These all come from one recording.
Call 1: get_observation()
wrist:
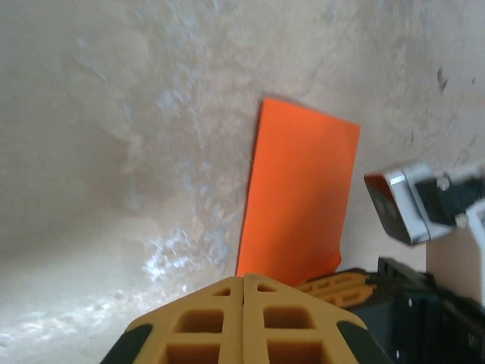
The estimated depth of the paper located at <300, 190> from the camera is 0.17 m.
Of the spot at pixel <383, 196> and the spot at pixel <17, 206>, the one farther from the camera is the spot at pixel <383, 196>.
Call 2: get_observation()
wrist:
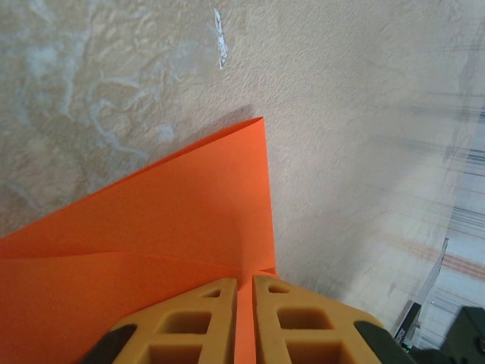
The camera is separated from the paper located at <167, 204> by 0.07 m.
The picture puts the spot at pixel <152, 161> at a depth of 0.06 m.
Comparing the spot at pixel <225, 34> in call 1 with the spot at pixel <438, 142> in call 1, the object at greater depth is the spot at pixel <438, 142> in call 1.
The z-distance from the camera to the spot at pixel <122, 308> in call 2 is 0.07 m.
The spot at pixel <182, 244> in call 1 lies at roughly 0.13 m from the camera.
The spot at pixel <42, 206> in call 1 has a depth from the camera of 0.09 m.
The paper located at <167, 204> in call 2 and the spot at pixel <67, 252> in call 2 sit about 0.02 m from each other.
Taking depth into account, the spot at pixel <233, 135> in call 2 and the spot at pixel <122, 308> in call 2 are 0.05 m apart.
